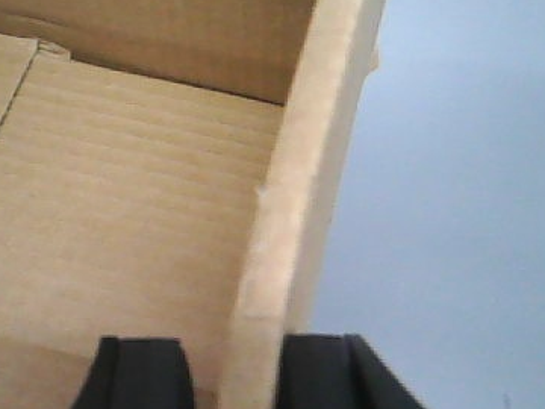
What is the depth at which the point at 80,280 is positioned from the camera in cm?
29.7

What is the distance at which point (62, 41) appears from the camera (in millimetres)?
334

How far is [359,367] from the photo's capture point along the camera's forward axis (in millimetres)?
99

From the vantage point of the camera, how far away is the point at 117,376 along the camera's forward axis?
0.097m

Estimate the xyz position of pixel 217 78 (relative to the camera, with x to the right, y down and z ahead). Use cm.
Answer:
(-2.5, -5.7, 33.1)

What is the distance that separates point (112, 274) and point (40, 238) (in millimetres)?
35

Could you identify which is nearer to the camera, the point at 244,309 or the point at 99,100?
the point at 244,309

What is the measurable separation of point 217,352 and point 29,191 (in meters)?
0.107

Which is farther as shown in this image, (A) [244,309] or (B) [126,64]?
(B) [126,64]

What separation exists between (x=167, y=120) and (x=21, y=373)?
0.123m

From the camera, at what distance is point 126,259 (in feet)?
0.990

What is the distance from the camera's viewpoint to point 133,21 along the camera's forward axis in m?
0.311

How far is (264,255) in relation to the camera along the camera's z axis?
0.099m

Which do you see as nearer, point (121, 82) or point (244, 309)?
point (244, 309)

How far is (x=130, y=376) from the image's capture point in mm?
96

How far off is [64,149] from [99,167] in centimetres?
1.8

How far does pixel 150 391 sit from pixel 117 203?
22.6 cm

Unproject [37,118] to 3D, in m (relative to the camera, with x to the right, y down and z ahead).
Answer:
(-0.106, -0.038, 0.329)

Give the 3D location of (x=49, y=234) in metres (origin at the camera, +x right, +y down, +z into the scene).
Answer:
(-0.092, 0.012, 0.305)

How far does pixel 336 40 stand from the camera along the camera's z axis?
0.360 feet
